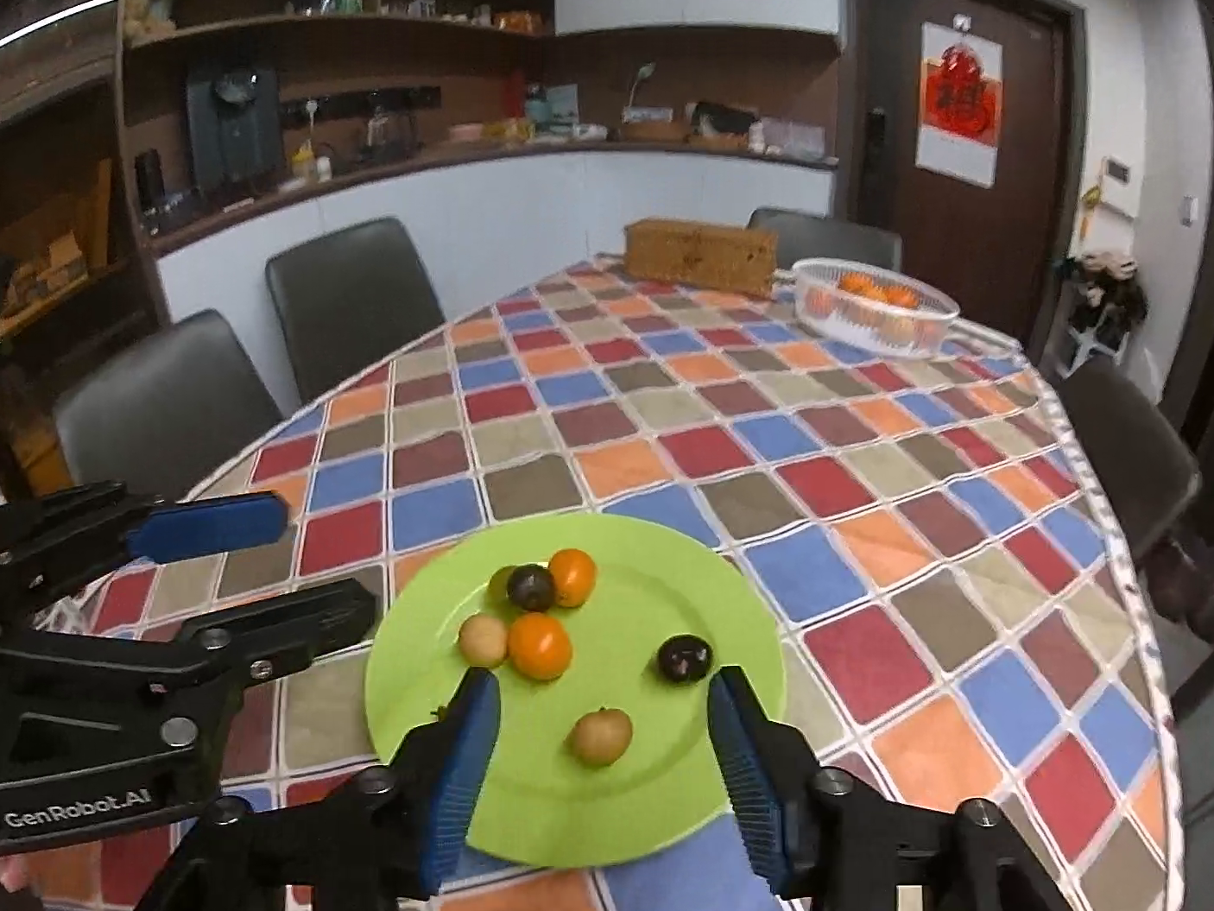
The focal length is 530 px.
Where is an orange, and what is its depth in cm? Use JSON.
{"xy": [540, 648], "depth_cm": 26.5}
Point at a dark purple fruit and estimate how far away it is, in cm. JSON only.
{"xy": [684, 659], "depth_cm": 26.1}
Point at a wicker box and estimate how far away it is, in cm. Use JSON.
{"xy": [723, 257], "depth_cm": 77.2}
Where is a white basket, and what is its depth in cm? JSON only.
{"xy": [871, 324], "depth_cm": 62.6}
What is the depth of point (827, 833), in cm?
6.3
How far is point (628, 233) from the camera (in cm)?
80.8
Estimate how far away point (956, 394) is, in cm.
55.7
